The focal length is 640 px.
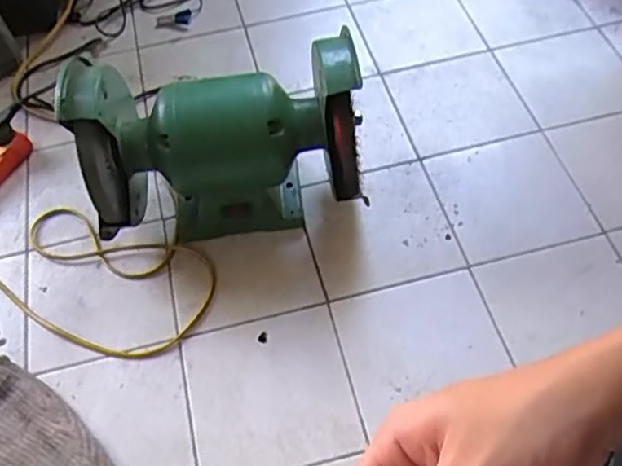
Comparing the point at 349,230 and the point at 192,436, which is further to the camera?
the point at 349,230

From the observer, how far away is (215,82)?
2.593 ft

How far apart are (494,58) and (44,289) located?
807mm

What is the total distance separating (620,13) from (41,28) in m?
1.062

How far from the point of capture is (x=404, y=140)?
0.993 metres

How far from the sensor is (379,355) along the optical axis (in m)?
0.797

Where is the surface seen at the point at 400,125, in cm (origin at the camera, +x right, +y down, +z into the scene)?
(14.3, -17.2, 101.2)

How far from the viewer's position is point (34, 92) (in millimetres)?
1094

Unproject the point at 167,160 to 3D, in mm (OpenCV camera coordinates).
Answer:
(-177, -89, 784)

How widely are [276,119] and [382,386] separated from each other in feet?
1.151

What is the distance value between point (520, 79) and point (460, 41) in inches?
5.43

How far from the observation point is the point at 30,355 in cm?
83.2

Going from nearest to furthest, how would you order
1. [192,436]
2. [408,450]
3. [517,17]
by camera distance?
[408,450] < [192,436] < [517,17]

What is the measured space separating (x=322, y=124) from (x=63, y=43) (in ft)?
2.108

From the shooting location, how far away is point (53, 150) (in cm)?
103.8

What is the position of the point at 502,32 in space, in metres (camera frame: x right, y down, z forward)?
(0.338, -0.355, 1.122)

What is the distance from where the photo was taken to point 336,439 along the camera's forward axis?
0.745 metres

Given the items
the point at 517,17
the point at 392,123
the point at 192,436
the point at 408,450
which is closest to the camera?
the point at 408,450

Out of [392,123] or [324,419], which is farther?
[392,123]

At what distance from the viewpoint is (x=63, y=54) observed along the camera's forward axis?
3.823 ft

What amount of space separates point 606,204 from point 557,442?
73.7cm

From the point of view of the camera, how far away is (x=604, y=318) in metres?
0.802

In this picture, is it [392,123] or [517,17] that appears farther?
[517,17]
